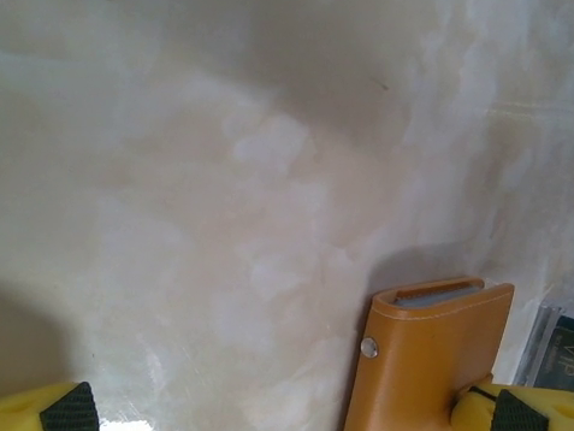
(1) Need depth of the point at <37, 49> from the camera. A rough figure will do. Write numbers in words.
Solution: eight centimetres
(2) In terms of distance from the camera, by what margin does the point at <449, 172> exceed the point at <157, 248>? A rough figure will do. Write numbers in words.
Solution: seven centimetres
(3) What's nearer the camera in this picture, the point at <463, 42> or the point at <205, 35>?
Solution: the point at <205, 35>
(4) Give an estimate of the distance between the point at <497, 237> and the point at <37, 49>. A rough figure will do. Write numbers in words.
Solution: nineteen centimetres
